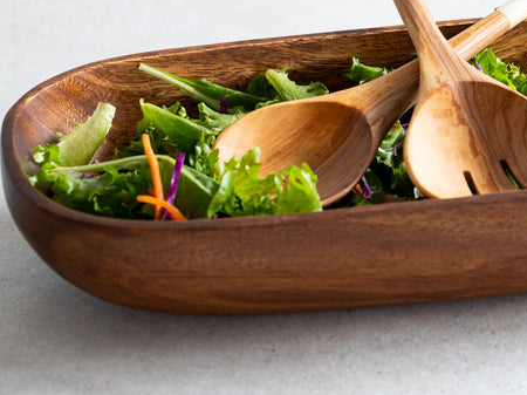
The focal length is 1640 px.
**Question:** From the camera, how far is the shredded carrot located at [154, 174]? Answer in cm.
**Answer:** 91.6 centimeters

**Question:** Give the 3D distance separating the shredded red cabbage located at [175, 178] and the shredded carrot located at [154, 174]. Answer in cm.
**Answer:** 1.2 centimeters

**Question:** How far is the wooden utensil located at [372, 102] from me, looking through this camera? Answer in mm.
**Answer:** 1015 millimeters

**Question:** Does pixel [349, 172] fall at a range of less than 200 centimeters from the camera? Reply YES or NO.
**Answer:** YES

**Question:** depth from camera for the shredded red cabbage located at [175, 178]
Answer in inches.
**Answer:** 36.2 inches

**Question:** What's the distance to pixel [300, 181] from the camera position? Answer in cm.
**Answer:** 94.0 centimeters

